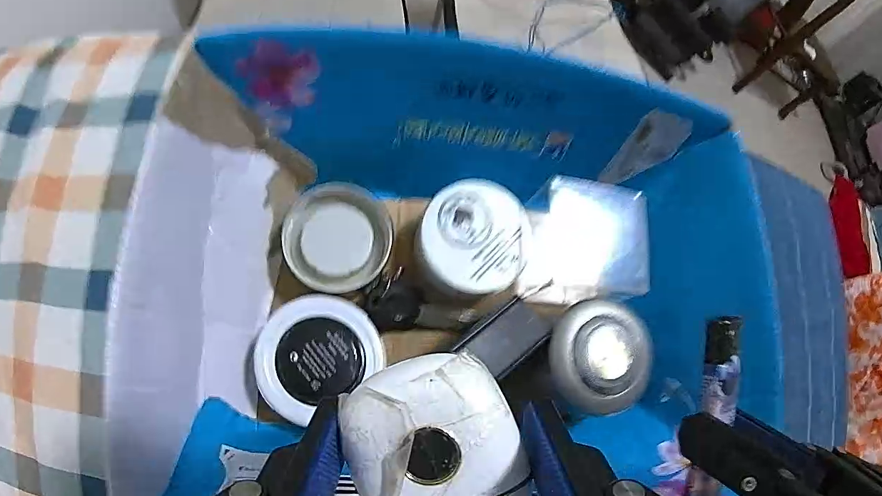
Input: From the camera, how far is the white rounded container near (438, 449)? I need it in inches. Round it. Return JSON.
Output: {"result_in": 4}
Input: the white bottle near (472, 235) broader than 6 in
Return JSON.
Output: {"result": false}
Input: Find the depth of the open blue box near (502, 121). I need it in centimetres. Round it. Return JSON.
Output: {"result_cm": 24}
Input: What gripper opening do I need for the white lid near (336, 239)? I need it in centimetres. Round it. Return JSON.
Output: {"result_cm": 6}
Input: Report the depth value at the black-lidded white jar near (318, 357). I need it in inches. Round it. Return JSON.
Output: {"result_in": 9}
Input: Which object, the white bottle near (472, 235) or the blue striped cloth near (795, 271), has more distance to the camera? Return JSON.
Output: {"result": "blue striped cloth"}
